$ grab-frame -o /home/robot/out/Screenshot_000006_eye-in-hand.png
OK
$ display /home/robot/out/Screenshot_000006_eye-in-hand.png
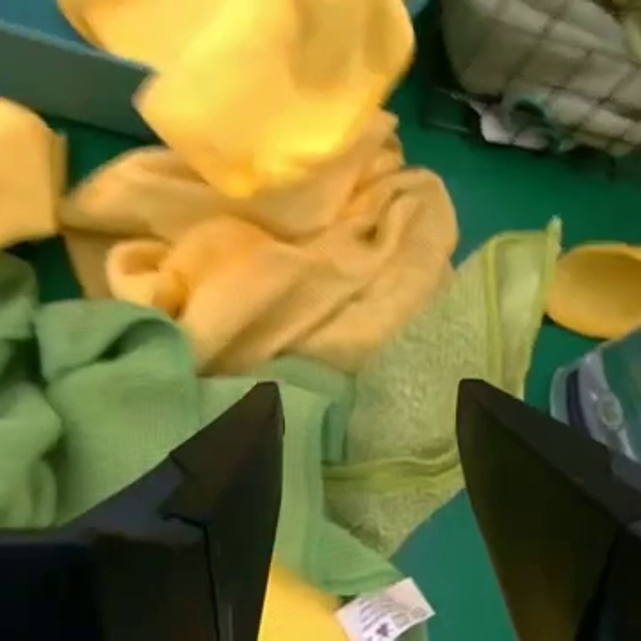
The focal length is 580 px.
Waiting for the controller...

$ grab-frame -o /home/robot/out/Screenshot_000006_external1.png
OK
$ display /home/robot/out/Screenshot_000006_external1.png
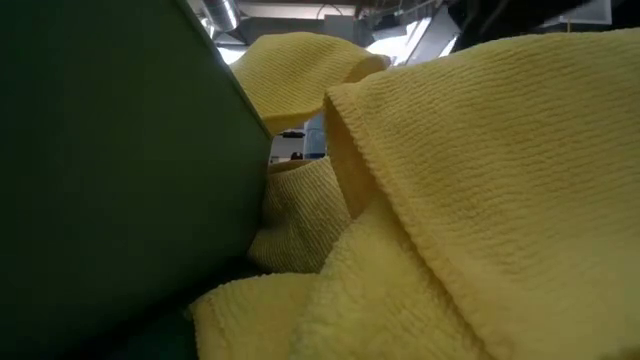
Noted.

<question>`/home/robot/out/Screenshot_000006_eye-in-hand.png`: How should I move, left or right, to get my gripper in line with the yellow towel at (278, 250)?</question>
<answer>Left, I think.</answer>
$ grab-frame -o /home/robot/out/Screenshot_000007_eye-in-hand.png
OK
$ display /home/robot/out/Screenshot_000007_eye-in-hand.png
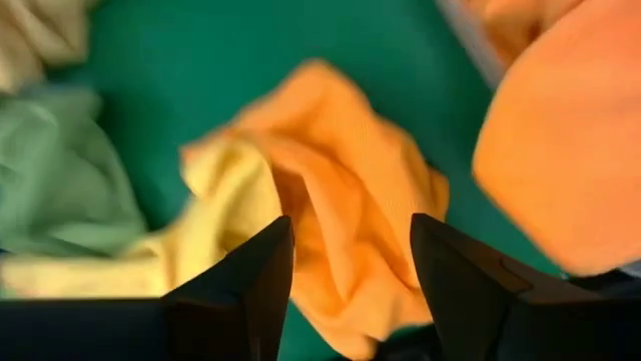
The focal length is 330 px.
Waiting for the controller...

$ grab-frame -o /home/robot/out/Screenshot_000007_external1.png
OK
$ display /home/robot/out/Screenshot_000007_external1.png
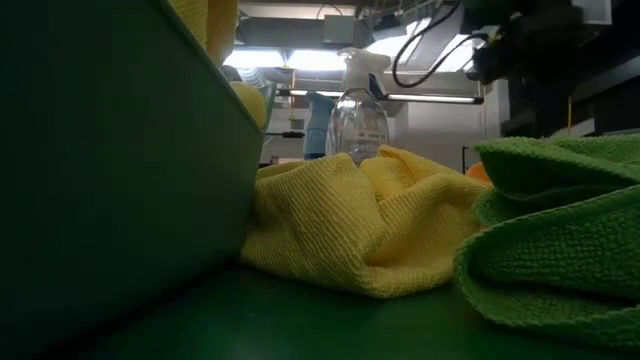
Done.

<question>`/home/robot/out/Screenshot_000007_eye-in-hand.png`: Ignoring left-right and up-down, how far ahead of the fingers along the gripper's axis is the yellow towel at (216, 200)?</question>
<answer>Looks like 9.3 cm.</answer>
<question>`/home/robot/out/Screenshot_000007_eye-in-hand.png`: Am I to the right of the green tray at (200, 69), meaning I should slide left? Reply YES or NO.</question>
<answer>YES</answer>
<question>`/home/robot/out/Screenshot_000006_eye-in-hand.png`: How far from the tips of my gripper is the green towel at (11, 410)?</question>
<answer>I'd put it at 15.5 cm.</answer>
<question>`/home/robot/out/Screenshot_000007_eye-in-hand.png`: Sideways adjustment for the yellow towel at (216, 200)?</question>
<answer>It's 7.5 cm to the left.</answer>
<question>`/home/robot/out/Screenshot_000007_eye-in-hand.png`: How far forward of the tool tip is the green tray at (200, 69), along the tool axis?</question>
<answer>16.9 cm more.</answer>
